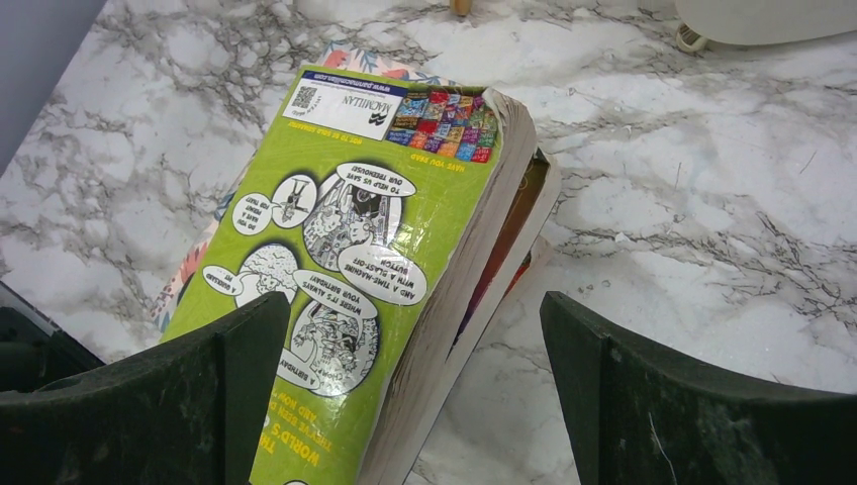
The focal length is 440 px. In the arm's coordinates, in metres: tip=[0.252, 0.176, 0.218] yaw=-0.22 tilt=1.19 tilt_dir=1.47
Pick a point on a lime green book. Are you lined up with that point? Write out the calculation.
Lime green book: at (358, 229)
Where the gripper would land if lowered straight down: (425, 305)
Gap right in the image ≈ -0.030 m
Gap up in the image ≈ 0.034 m
Image right, in the arm's axes = (cos(yaw), sin(yaw)) = (cos(-0.22), sin(-0.22)) = (0.976, -0.218)
Image up, in the arm's axes = (-sin(yaw), cos(yaw)) = (0.218, 0.976)
Move = gap right * image right + gap up * image up = -0.030 * (0.976, -0.218) + 0.034 * (0.218, 0.976) = (-0.022, 0.040) m
Target = tip + move = (0.252, 0.176) + (-0.022, 0.040) = (0.230, 0.216) m
Length of the move = sqrt((-0.022)^2 + 0.040^2) = 0.046 m
Lined up (within 0.02 m)? 0.046 >= 0.02, so no
